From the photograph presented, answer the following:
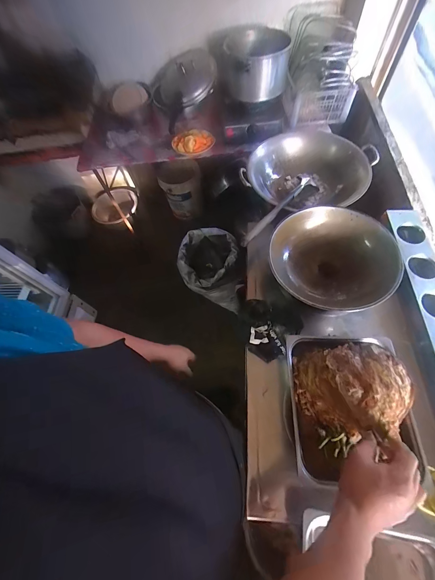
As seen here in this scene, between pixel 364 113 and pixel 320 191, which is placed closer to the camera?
pixel 320 191

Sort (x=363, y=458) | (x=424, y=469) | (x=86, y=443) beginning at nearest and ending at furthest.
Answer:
(x=86, y=443)
(x=363, y=458)
(x=424, y=469)

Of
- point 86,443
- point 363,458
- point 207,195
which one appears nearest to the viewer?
point 86,443

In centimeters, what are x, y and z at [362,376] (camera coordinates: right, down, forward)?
(28.4, 16.8, 47.2)

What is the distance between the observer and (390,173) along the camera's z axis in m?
0.84

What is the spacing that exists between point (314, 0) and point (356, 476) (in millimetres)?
1847

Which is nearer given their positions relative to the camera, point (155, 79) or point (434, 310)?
point (434, 310)

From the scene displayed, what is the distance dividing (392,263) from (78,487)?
0.76 metres

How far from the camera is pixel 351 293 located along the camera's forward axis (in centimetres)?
70.0

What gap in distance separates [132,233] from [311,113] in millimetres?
1443

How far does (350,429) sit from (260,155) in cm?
104.1

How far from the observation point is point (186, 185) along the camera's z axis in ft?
5.52

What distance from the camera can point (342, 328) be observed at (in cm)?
71.7

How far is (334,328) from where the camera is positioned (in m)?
0.72

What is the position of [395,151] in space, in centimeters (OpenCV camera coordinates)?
(70.4, -54.9, 95.6)

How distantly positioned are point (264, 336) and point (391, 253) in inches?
16.11

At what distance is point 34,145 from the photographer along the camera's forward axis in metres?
1.16

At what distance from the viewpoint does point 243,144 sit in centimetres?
122.5

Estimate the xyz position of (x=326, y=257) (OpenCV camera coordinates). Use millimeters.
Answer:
(351, -103, 775)

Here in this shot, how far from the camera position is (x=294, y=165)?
107.9 centimetres

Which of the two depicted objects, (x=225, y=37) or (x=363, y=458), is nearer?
(x=363, y=458)

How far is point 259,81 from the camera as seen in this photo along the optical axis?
3.507 feet

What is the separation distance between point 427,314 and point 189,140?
1.20 metres
